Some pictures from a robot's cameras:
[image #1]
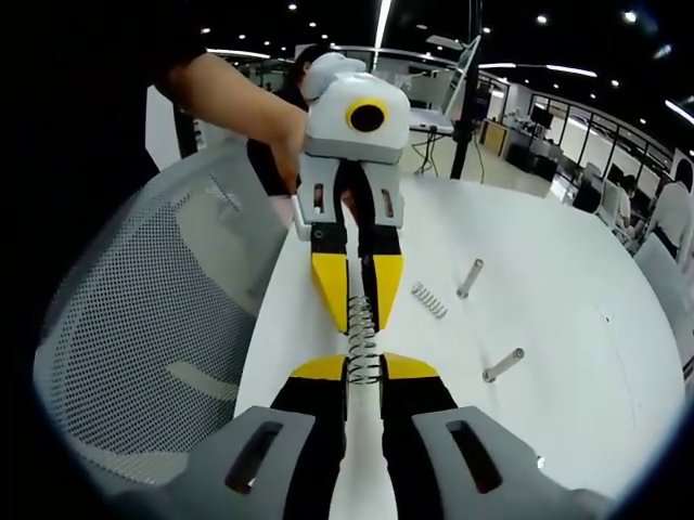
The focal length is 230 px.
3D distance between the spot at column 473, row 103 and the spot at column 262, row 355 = 30 inches
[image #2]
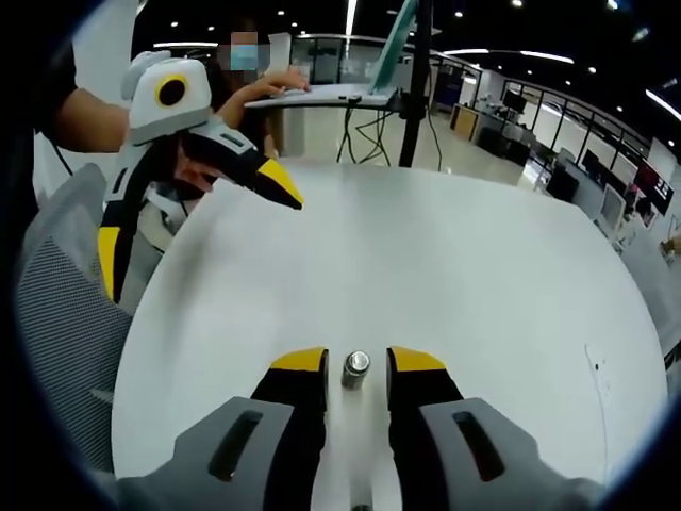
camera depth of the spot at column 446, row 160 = 114 inches
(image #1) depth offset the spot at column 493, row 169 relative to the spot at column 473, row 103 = 111 inches
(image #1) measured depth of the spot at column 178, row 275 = 7 inches
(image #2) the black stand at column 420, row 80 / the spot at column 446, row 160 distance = 116 inches
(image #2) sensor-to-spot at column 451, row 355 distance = 7 inches
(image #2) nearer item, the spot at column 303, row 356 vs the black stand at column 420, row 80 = the spot at column 303, row 356
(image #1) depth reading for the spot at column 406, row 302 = 10 inches
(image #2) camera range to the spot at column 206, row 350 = 6 inches
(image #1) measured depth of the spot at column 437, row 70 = 151 inches
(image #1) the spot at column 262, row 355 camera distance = 8 inches
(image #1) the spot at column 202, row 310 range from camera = 8 inches
